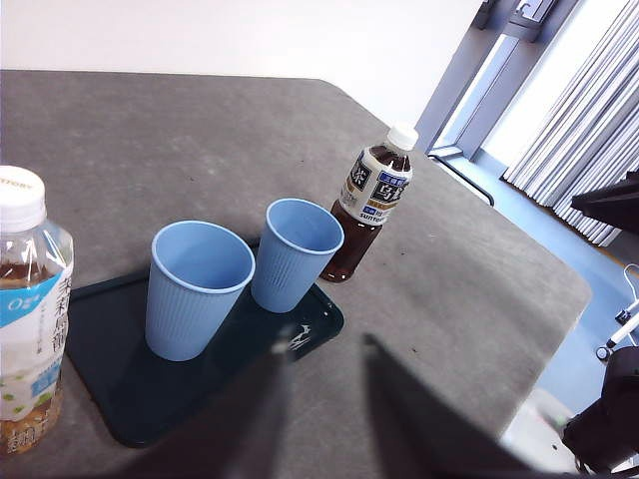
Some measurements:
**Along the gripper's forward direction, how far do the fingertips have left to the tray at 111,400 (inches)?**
8 inches along the approach axis.

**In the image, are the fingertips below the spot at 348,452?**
No.

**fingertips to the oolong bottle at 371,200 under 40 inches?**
yes

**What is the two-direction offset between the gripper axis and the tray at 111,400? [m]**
Move the gripper 0.17 meters left and 0.18 meters down.

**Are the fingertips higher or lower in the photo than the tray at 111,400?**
In the photo, the fingertips appear higher than the tray at 111,400.

